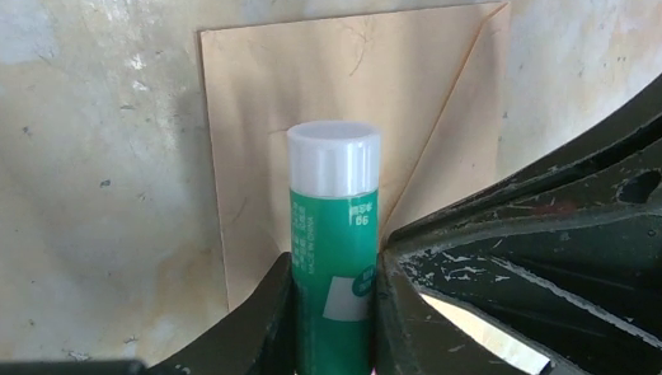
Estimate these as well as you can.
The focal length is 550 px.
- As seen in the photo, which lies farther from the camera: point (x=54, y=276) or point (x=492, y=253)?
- Point (x=492, y=253).
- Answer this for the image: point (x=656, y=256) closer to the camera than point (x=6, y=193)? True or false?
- False.
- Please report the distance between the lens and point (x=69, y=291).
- 11.7 cm.
